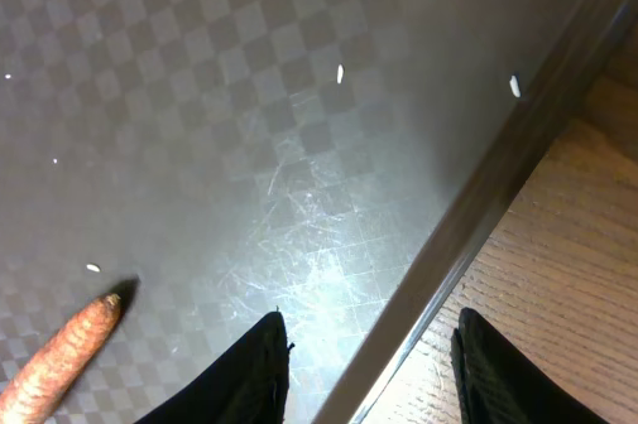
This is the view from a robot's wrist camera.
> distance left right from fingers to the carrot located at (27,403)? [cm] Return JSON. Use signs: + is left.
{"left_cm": 17.3}
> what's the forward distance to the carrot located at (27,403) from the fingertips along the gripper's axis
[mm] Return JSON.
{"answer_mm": 72}
